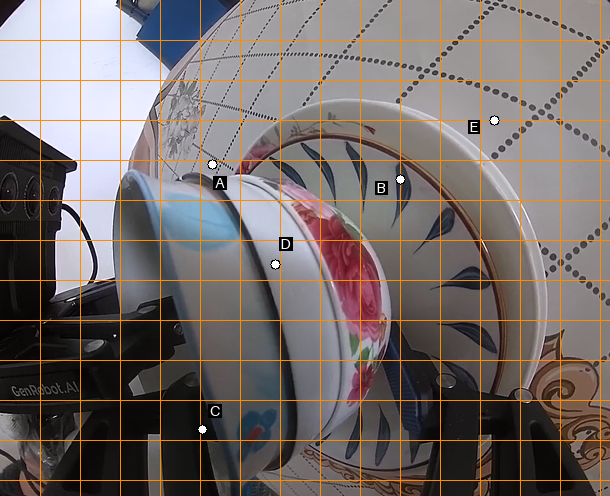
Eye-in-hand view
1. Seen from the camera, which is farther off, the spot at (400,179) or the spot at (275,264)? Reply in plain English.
Between the spot at (400,179) and the spot at (275,264), the more distant from the lens is the spot at (400,179).
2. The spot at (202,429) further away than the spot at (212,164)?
no
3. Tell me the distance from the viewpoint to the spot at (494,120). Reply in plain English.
Judging by eye, the spot at (494,120) is 9.6 centimeters from the camera.
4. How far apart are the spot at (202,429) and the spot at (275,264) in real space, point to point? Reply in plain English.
Between the spot at (202,429) and the spot at (275,264), the distance is 5.2 centimeters.
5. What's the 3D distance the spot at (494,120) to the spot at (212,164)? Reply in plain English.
A straight line from the spot at (494,120) to the spot at (212,164) would be 26.9 centimeters long.
